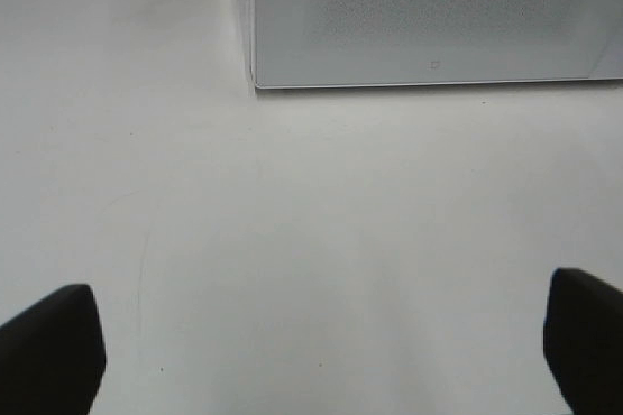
What lateral and vertical jog brings the TCP onto the line toward the microwave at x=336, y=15? (Unit: cm) Tell me briefly.
Shift it 1.4 centimetres to the right and 4.4 centimetres up.

Still short of the microwave after the jaws advance 70 centimetres straight ahead?
no

